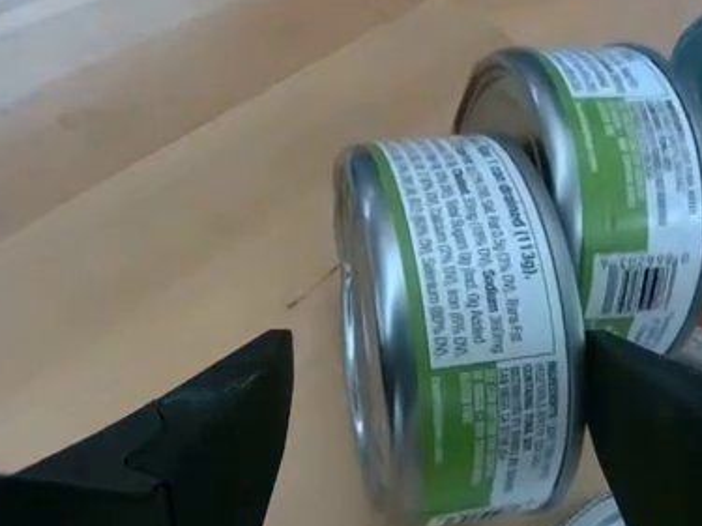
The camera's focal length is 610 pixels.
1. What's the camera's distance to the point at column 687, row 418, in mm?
Looks like 71 millimetres.
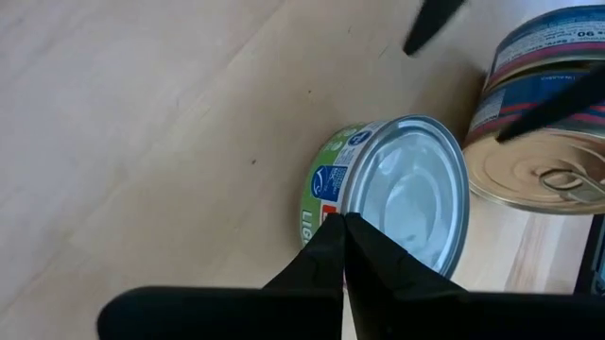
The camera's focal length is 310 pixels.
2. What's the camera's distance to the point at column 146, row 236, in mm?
Looks like 114 millimetres.
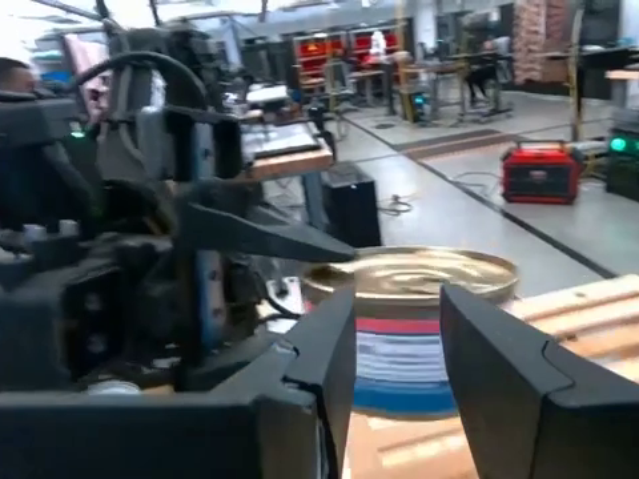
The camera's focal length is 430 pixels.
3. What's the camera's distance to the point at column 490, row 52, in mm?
Looks like 4214 millimetres.
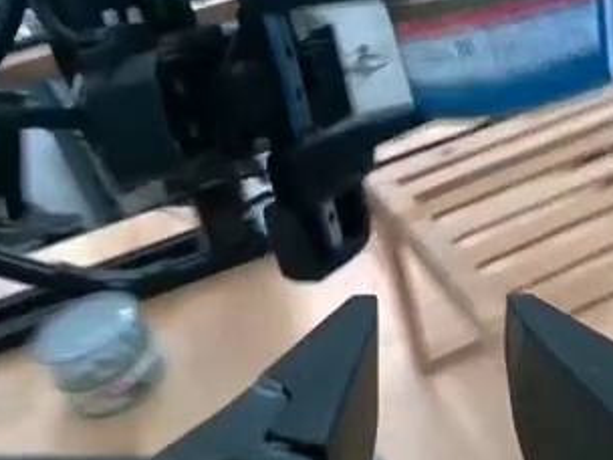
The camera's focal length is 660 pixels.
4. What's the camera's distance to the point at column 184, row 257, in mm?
Looks like 722 millimetres.
